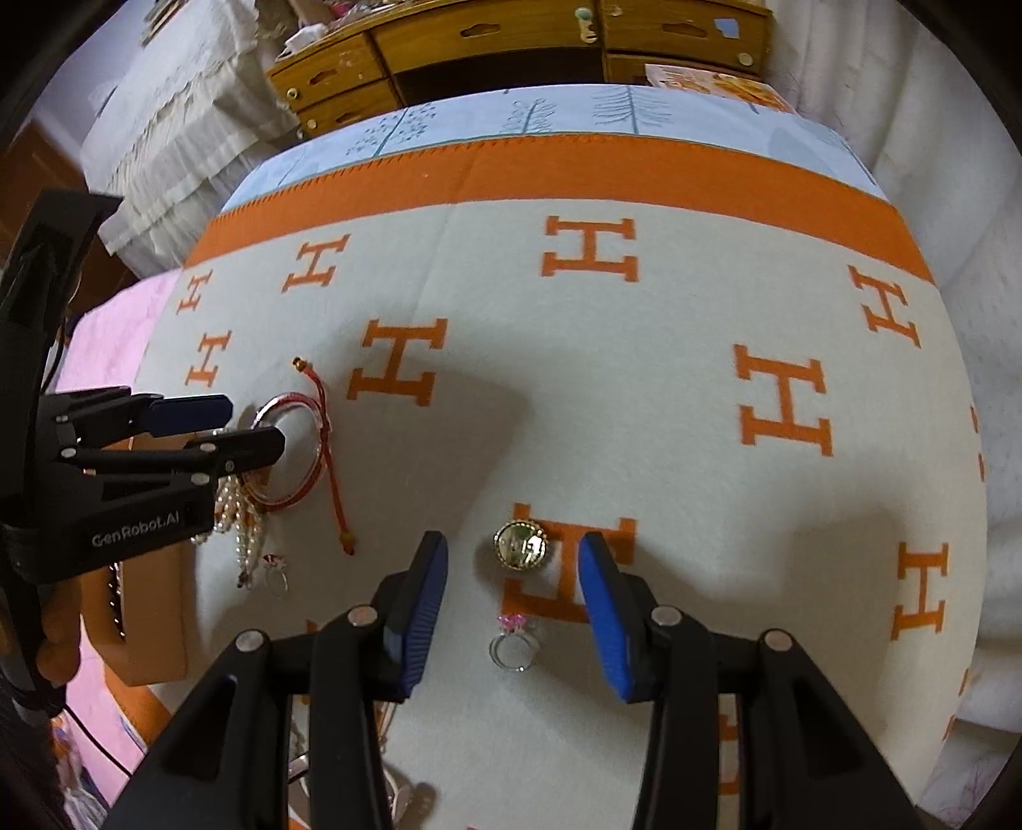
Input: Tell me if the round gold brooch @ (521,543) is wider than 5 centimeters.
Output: Nope
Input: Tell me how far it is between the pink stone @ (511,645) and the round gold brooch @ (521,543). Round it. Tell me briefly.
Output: About 4 centimeters, straight-line.
